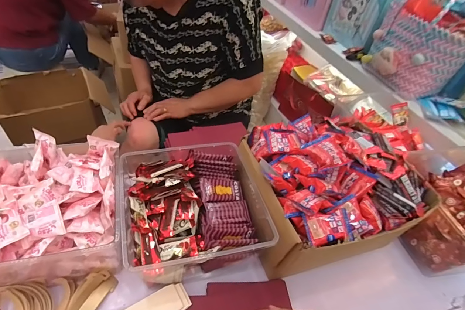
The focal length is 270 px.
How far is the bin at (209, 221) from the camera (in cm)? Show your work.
Endpoints: (121, 235), (278, 236)
True span ≈ 32.2 cm
Apparent span = √((278 − 121)² + (236 − 235)²) = 157 px
Distance from the camera = focal length × true span ÷ apparent span = 270 × 32.2 ÷ 157 = 55.4 cm
